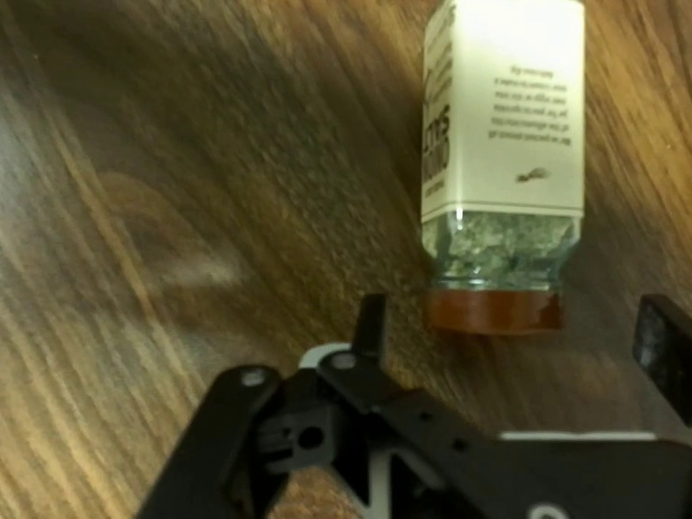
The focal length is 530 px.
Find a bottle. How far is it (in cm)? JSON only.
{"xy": [504, 81], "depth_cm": 14.9}
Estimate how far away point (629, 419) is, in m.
0.20
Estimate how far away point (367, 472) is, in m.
0.10
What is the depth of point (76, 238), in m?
0.16
